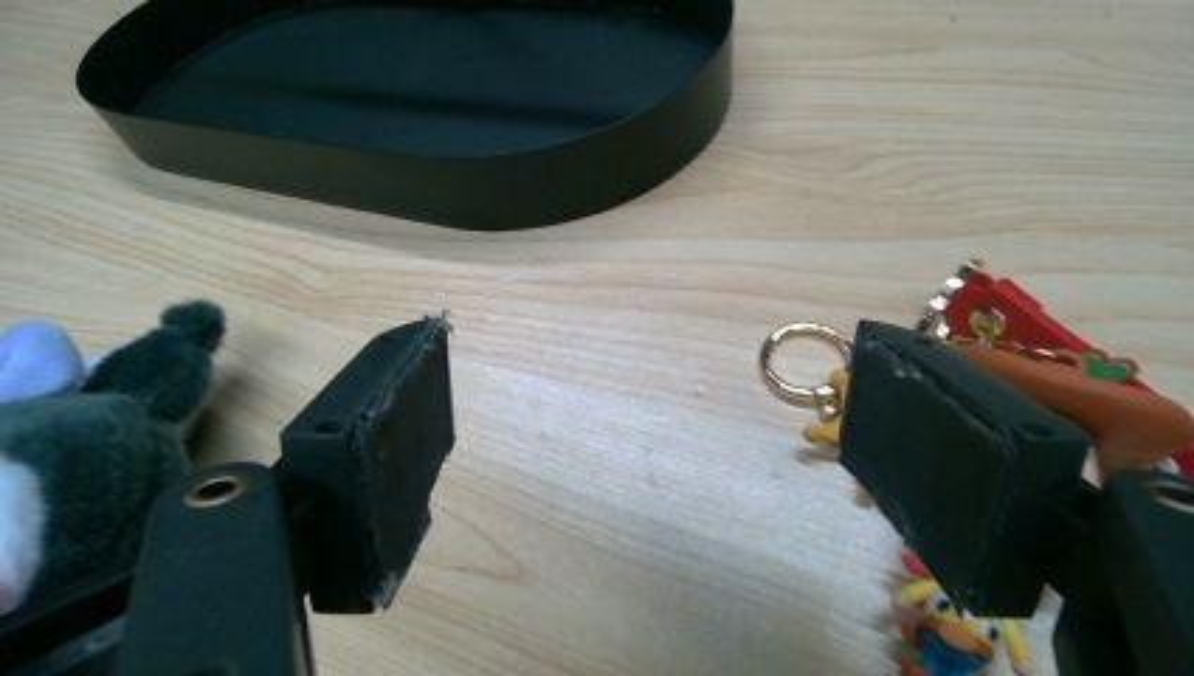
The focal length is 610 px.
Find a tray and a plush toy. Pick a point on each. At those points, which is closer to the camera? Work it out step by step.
Tray: at (480, 116), depth ≈ 24.6 cm
Plush toy: at (94, 452), depth ≈ 12.3 cm
Depths: 12.3 < 24.6
Answer: plush toy
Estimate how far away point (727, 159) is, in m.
0.21
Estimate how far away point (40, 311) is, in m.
0.22
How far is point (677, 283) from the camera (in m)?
0.18
